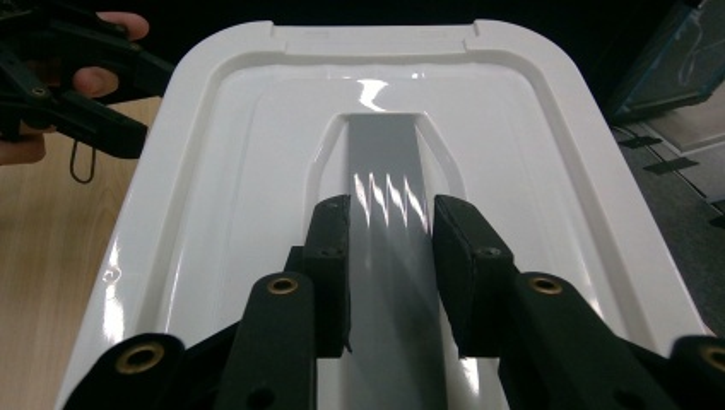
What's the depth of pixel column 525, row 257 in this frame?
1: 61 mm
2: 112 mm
2: 112 mm
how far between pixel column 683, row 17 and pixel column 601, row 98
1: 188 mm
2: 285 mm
2: 285 mm
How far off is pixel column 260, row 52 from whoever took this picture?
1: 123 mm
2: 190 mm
2: 190 mm
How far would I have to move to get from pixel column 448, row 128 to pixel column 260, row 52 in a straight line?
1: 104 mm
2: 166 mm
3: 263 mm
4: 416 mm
1: 104 mm
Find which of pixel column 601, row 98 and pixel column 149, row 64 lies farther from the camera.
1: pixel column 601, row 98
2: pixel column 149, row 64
1: pixel column 601, row 98
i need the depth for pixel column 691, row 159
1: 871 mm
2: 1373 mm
2: 1373 mm
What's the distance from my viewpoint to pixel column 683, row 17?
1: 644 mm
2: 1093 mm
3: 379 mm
2: 1093 mm
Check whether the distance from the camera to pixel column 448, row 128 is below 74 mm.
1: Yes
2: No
2: No
